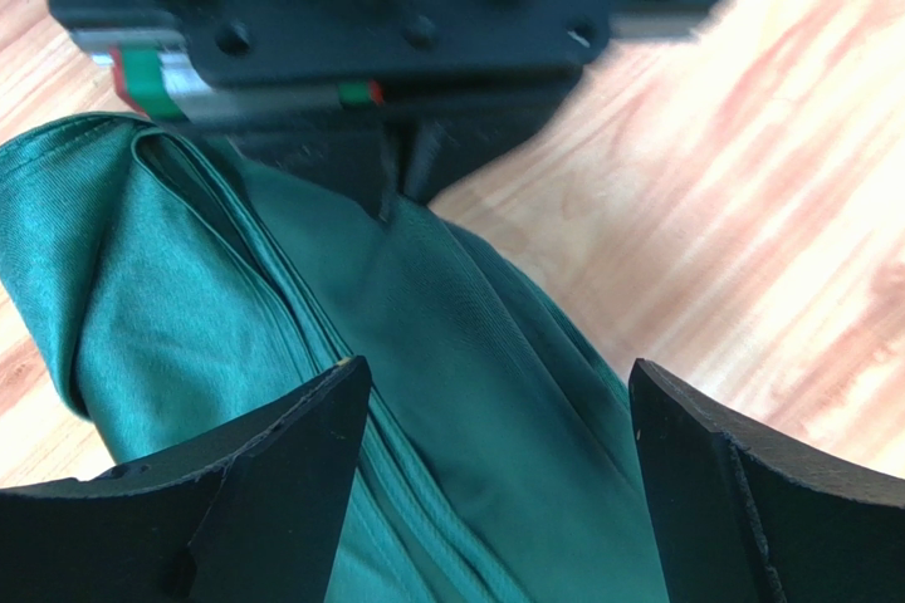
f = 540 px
How far in front of the end effector tip, along its axis, is the cloth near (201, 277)? Answer: Roughly 44 mm ahead of the tips.
Sideways distance, fingertips to the cloth? Answer: Looks like 102 mm to the left.
